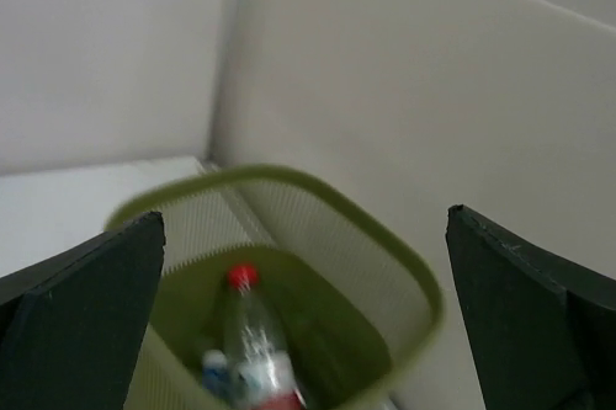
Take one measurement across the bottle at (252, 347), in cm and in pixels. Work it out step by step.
Actual size ≈ 6.0 cm
Edges: (227, 353), (285, 341)
Size in pixels = √((285 - 227)² + (353 - 341)²) = 59 px
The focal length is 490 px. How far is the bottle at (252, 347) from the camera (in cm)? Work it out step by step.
Depth = focal length × actual size / size in pixels = 490 × 6.0 / 59 = 49.8 cm
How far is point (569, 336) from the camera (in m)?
0.075
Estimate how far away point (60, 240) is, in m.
0.729
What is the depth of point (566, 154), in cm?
43.6
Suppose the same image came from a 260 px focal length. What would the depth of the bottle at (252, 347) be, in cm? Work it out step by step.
Depth = focal length × actual size / size in pixels = 260 × 6.0 / 59 = 26.4 cm
